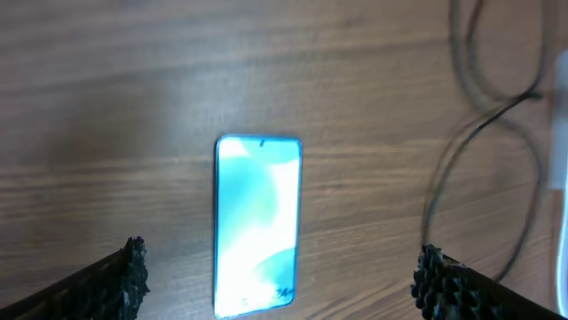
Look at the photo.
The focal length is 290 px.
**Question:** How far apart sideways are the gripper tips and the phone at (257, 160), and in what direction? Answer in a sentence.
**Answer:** Seen from the wrist camera, the phone at (257, 160) is offset from the fingertips by 0.022 m left.

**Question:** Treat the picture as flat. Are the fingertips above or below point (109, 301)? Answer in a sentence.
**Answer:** In the picture, the fingertips are above point (109, 301).

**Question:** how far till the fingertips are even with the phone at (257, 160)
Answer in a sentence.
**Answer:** Along the gripper's pointing direction, the phone at (257, 160) lies ahead of the fingertips by 0.150 m.

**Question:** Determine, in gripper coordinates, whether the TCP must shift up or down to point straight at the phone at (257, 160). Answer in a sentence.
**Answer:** To aim directly at the phone at (257, 160), the end effector must shift, in its own frame, down.

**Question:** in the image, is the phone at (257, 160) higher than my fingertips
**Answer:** Yes.

